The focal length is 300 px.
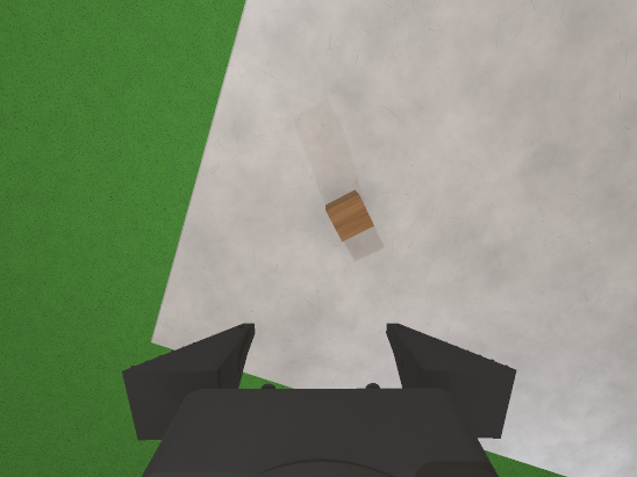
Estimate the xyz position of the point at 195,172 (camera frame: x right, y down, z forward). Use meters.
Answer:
(-0.485, -0.260, 1.197)

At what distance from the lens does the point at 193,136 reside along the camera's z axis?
1.162 meters

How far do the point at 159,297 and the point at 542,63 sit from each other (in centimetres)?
147.2

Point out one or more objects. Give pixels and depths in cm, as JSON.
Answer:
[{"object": "block", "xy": [349, 215], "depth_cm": 27.3}]

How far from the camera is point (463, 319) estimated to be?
337 mm

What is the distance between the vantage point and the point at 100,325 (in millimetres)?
1381

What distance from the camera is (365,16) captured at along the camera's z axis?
0.262 m

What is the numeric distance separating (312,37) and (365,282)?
240mm

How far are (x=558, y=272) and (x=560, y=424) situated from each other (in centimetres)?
22.1

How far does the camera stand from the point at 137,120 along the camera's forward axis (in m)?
1.150

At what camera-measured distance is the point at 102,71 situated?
3.637 ft

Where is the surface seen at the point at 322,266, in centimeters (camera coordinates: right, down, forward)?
(0.5, 3.1, 32.2)

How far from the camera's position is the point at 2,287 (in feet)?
4.381

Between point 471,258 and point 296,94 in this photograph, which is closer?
point 296,94

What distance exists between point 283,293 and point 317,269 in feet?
0.157

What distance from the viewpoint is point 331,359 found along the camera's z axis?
353 mm

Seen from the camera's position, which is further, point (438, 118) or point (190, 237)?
point (190, 237)

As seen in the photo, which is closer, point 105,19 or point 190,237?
point 190,237
